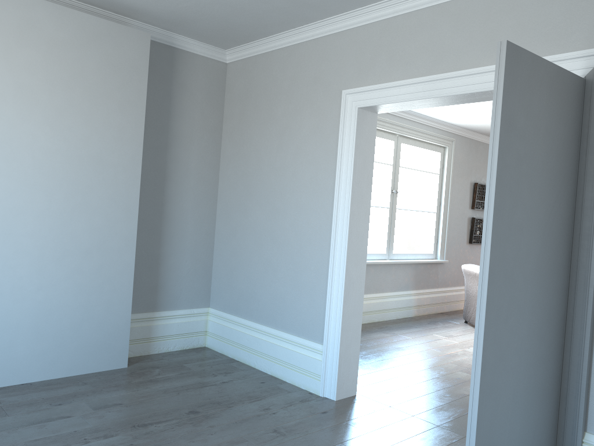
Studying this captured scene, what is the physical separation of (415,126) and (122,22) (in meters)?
4.14

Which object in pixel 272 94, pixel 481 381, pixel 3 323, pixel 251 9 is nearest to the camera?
pixel 481 381

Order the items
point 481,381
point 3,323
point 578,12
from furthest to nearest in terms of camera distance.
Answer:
point 3,323 > point 578,12 > point 481,381

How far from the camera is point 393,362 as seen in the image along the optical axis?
4.74 metres

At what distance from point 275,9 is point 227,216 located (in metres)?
1.87

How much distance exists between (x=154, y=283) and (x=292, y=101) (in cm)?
194

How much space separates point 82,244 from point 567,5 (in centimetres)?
339

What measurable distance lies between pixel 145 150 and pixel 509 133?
121 inches

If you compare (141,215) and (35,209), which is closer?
(35,209)

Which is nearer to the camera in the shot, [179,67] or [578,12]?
[578,12]

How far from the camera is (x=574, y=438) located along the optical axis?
8.15 feet

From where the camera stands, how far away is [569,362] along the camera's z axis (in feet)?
8.27

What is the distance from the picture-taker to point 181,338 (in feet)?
15.2

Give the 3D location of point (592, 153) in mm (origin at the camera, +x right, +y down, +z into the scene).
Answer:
(1430, -319, 2490)

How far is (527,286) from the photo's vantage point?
2302mm

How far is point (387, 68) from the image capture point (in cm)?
345

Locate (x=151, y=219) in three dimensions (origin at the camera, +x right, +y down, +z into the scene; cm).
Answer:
(-124, 0, 439)

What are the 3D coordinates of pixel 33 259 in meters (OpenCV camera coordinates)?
(-1.80, 0.27, 3.51)

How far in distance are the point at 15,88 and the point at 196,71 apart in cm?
162

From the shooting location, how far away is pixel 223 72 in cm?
480

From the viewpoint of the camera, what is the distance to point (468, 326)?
264 inches

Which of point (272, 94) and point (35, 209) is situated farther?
point (272, 94)

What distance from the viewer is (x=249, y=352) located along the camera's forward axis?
4320 millimetres
